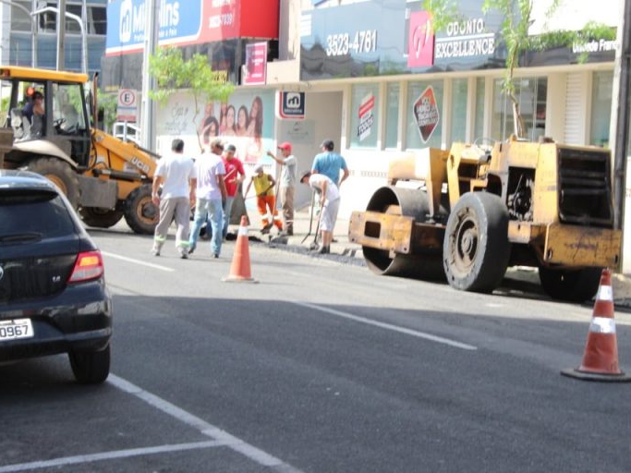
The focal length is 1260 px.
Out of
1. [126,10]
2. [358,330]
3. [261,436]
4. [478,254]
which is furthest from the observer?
[126,10]

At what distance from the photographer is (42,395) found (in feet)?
28.3

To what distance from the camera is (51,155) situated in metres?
22.6

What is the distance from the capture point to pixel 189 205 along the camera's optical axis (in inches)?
748

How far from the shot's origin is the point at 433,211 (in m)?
18.2

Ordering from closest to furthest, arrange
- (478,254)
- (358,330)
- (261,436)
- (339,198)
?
1. (261,436)
2. (358,330)
3. (478,254)
4. (339,198)

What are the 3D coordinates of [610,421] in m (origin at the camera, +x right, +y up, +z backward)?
(1.94, -1.22, -8.29)

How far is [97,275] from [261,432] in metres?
1.82

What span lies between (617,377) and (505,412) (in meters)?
1.73

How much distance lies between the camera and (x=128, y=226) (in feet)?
83.9

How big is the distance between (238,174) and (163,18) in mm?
18648

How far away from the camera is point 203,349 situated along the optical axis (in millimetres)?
10494

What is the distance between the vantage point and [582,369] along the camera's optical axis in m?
9.90

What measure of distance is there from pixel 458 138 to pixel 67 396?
65.2ft

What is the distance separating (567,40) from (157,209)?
8314mm

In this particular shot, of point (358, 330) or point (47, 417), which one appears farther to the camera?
point (358, 330)

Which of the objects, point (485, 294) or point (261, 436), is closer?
point (261, 436)

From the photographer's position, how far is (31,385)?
9.01 m

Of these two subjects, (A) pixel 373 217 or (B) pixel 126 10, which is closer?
(A) pixel 373 217

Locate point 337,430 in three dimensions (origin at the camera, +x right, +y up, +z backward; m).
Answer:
(0.14, -1.19, -7.67)

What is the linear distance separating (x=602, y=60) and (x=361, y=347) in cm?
1189

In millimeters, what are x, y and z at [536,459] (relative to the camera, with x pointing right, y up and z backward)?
(1250, -1264, -7125)

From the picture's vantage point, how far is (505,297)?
1617cm
